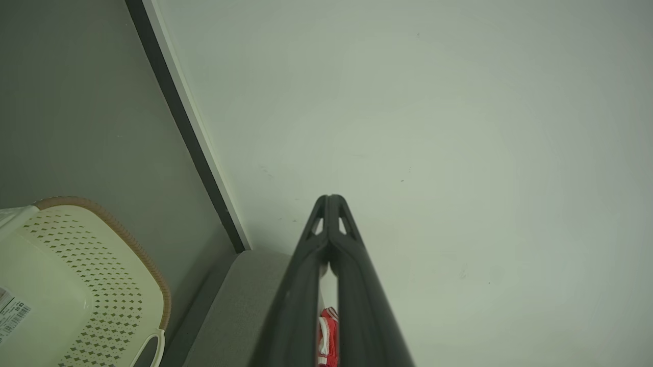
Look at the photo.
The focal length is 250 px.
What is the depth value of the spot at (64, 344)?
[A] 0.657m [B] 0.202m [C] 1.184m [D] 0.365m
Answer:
[D] 0.365m
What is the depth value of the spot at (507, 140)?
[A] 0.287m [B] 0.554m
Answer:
[B] 0.554m
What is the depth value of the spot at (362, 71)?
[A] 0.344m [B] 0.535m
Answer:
[B] 0.535m
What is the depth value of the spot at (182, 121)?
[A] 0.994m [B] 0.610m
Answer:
[B] 0.610m
